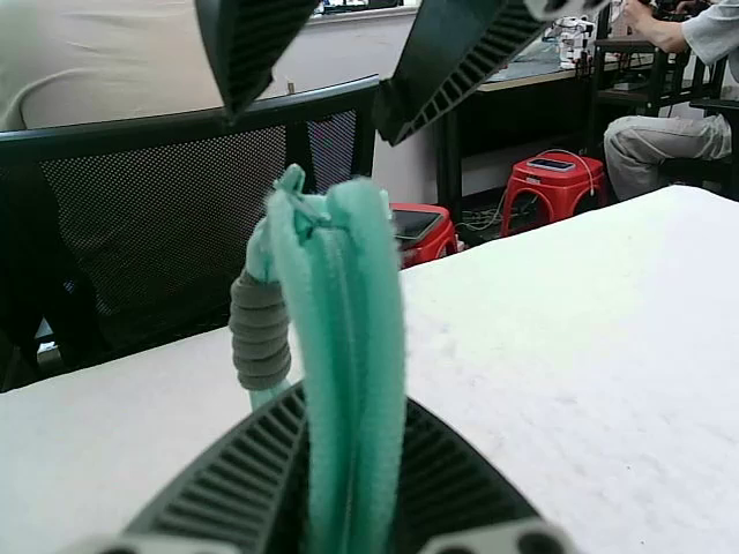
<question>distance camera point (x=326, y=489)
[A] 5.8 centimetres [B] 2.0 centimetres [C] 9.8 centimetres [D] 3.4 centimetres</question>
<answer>[C] 9.8 centimetres</answer>
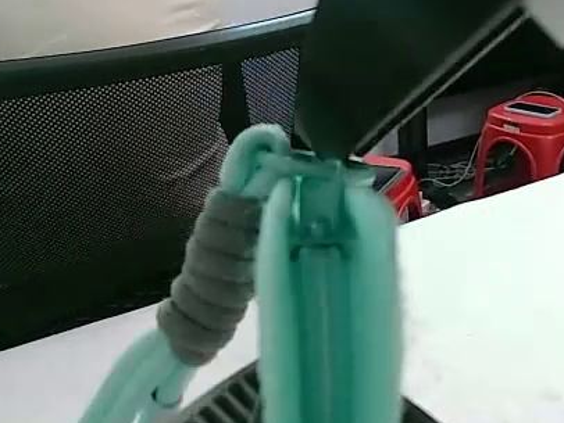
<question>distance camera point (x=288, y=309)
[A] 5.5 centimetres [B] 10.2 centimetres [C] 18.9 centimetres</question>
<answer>[B] 10.2 centimetres</answer>
